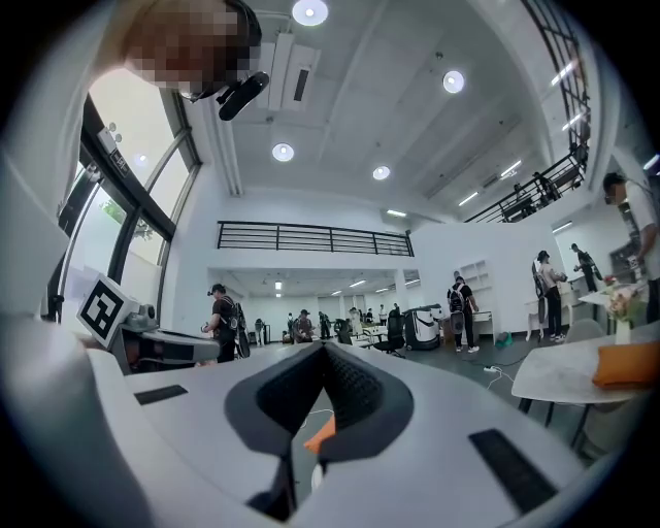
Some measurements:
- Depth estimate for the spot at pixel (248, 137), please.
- Close to 3.43 meters.
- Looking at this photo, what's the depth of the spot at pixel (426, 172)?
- I'd say 5.05 meters.
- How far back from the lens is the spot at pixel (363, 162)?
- Maybe 4.73 meters.
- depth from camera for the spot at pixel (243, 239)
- Roughly 3.72 meters.
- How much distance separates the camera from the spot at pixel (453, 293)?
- It's roughly 2.71 meters from the lens.
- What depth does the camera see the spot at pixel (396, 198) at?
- Maybe 5.78 meters.
